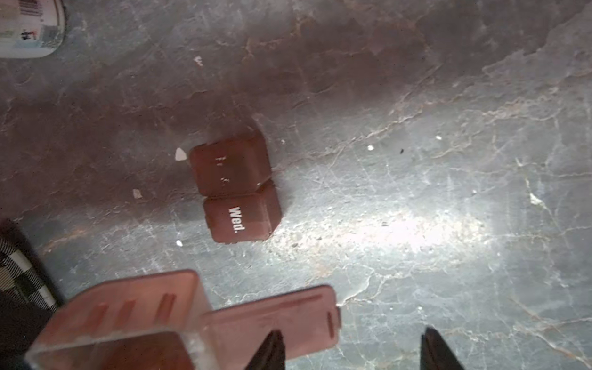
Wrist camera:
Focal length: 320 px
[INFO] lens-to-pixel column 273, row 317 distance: 100 millimeters
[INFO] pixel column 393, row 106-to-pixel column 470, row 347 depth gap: 30 millimeters
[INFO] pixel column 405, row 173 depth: 177 millimeters
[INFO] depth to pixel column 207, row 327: 99 millimeters
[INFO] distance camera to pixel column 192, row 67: 202 millimeters
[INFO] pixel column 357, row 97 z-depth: 173 millimeters
